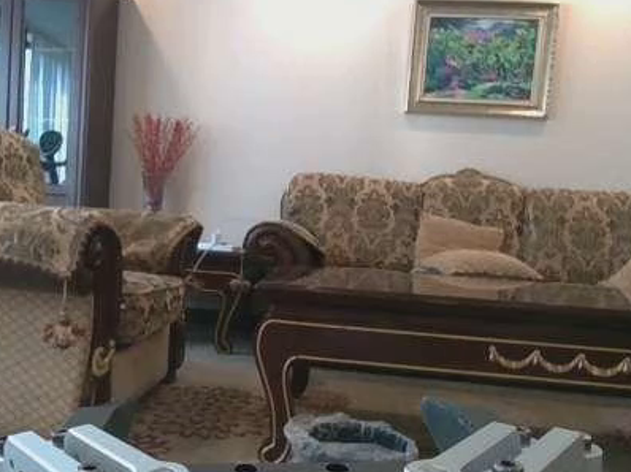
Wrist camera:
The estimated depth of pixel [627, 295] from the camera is 2.1 m.
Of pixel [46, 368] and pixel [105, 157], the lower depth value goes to pixel [46, 368].
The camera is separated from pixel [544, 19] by 3.8 m.
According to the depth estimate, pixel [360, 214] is 3.5 m from the camera.
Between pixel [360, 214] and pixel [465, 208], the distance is 0.6 m.
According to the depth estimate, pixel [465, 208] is 3.5 m from the camera.
